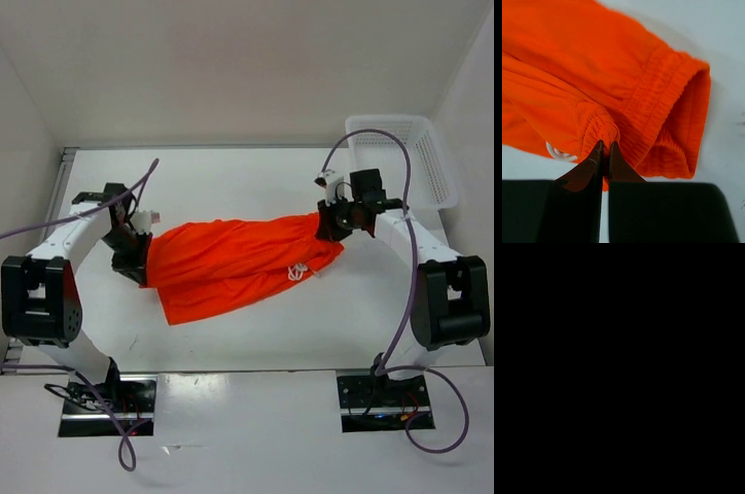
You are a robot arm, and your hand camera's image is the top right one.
Estimate how far from the lens the waistband near 662,101 is. Use cm. Leave out the unit.
19.3

Estimate how far from the lens the spot at pixel 661,101 is. Use cm. Leave out the unit.
19.3

Estimate how far from the lens the spot at pixel 560,35 is. Use cm. Leave out the unit.
22.8

Estimate how far from the lens the spot at pixel 703,24 is. Use cm. Leave out the unit.
21.6

Estimate how far from the lens the spot at pixel 527,69 is. Use cm. Leave out the unit.
22.1

Estimate how far from the lens the spot at pixel 577,31 is. Use cm. Leave out the unit.
22.7

